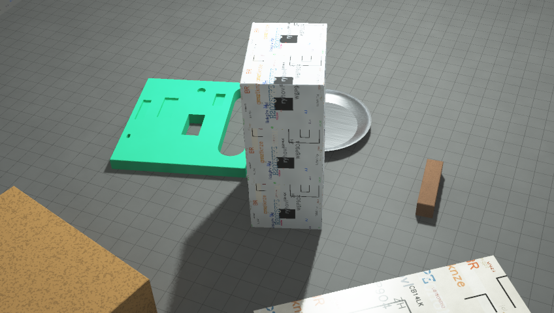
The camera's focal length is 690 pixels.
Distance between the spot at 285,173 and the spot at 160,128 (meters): 0.27 m
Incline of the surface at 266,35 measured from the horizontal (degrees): 0°
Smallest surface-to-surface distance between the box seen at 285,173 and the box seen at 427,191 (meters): 0.12 m
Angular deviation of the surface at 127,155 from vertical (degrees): 90°
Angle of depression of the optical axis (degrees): 41°
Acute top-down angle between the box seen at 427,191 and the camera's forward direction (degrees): 19°
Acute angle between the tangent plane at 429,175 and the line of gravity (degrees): 90°
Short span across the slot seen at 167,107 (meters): 0.02 m
